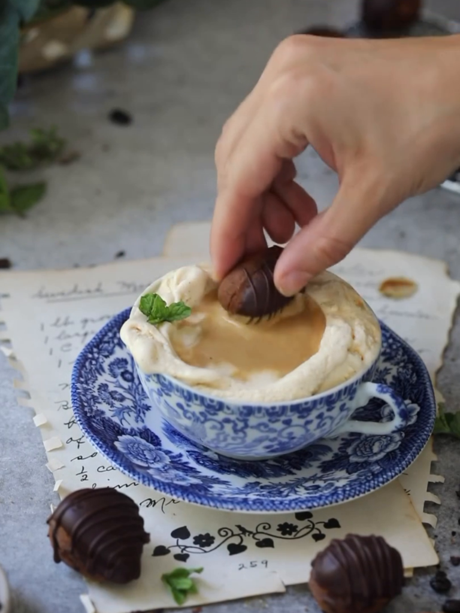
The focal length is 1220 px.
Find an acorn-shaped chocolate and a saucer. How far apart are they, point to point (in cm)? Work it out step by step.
Acorn-shaped chocolate: pixel (99, 535), depth ~ 44.5 cm
Saucer: pixel (246, 481), depth ~ 48.9 cm
Offset in the image plane ~ 5.6 cm
Depth offset = 48.9 - 44.5 = 4.4 cm
Straight-line distance = sqrt(offset in the image plane**2 + depth offset**2) = sqrt(5.6**2 + 4.4**2) = 7.1 cm
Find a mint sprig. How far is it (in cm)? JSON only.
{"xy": [162, 309], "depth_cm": 48.7}
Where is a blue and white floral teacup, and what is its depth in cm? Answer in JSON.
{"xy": [270, 418], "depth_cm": 46.4}
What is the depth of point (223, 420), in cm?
46.8
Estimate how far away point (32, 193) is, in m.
0.708
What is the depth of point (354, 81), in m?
0.469
